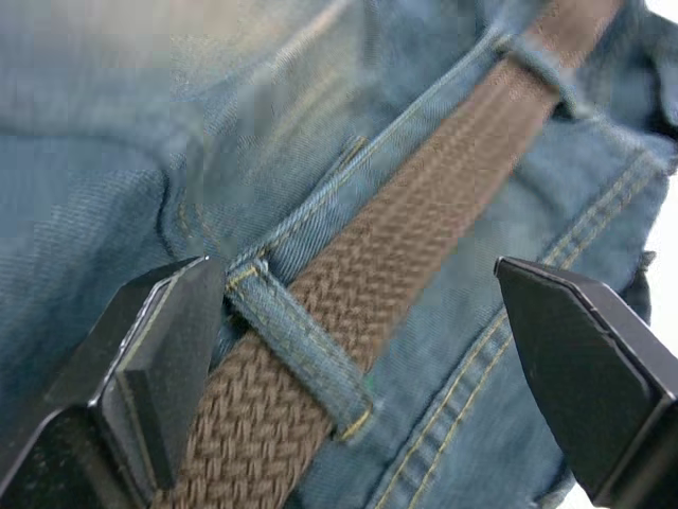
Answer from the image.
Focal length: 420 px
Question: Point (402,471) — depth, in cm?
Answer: 11.2 centimeters

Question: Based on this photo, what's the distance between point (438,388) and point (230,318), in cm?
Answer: 6.5 centimeters

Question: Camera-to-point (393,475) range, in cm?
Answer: 11.1 centimeters

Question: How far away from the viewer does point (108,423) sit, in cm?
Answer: 5.6 centimeters

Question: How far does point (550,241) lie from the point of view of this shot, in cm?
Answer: 15.3 centimeters

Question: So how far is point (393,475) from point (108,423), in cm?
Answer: 8.0 centimeters

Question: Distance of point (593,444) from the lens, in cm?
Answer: 6.8 centimeters

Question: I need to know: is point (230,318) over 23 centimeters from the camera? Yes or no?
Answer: No

